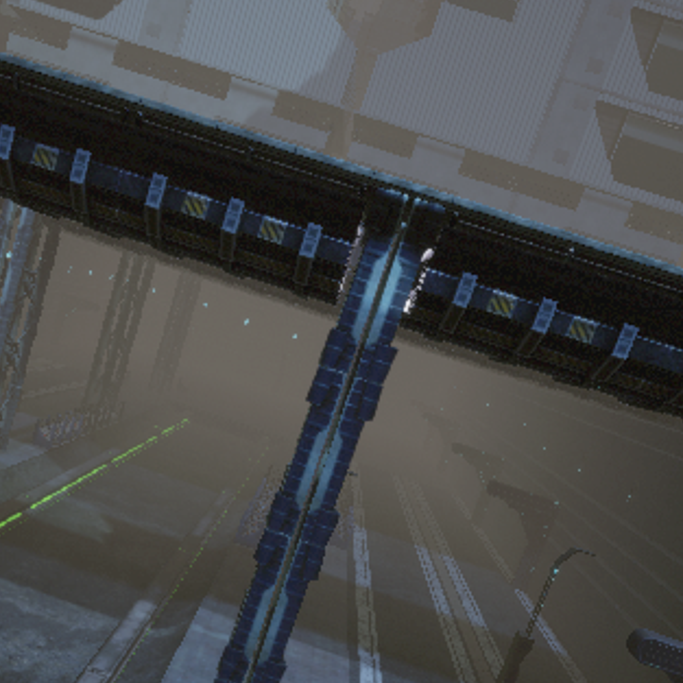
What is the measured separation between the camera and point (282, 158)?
1226 cm

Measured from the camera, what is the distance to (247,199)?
1204 centimetres

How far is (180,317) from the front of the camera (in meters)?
56.8

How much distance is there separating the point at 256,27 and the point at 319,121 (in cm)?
786

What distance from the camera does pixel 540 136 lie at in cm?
5181

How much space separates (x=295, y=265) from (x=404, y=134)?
42669 mm

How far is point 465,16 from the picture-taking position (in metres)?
51.8

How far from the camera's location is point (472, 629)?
90.1ft

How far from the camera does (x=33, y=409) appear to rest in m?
38.6

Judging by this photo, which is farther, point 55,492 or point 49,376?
point 49,376

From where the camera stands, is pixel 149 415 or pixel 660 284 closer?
pixel 660 284

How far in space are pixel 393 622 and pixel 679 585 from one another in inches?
380

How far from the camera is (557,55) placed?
5181 centimetres

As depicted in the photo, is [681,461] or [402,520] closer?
[681,461]

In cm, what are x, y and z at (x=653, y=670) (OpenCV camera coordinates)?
(1005, 1079, 2235)

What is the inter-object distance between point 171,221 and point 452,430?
5548 cm

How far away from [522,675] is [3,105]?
23796 millimetres

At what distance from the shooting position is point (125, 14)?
170 ft

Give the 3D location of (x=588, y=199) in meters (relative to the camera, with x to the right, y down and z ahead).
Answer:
(16.66, -9.24, 52.01)

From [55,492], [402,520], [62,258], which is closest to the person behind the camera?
[55,492]

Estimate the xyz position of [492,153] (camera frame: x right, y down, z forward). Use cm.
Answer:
(996, -1232, 5145)

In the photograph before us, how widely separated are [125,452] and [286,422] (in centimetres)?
2686

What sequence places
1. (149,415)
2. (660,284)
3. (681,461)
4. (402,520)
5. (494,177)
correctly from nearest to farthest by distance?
(660,284)
(681,461)
(402,520)
(149,415)
(494,177)
